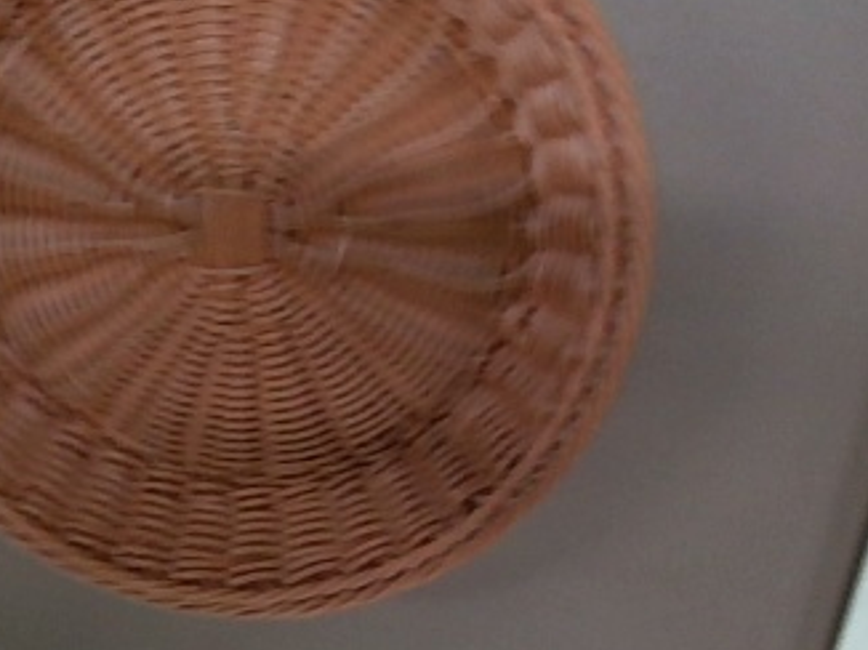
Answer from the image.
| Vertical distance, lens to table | 399 mm. |
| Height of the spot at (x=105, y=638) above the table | 0 mm. |
